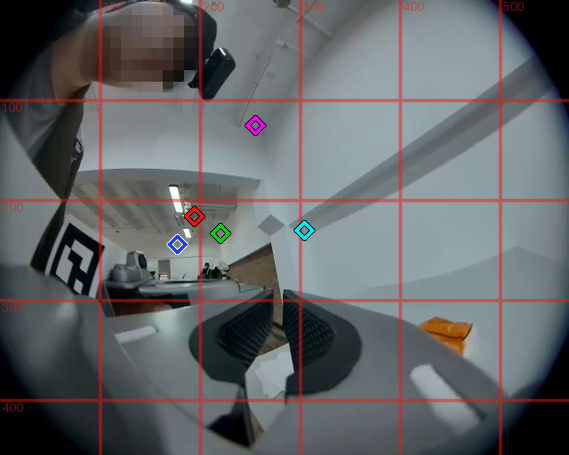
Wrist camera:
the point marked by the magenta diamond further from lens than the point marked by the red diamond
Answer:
No.
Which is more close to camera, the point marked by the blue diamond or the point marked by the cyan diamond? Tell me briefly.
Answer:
Should be the point marked by the cyan diamond.
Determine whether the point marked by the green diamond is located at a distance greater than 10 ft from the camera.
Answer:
Yes.
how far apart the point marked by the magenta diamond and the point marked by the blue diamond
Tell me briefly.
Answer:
Looks like 18.6 ft.
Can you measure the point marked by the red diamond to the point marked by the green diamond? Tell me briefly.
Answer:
Straight line: 8.1 ft.
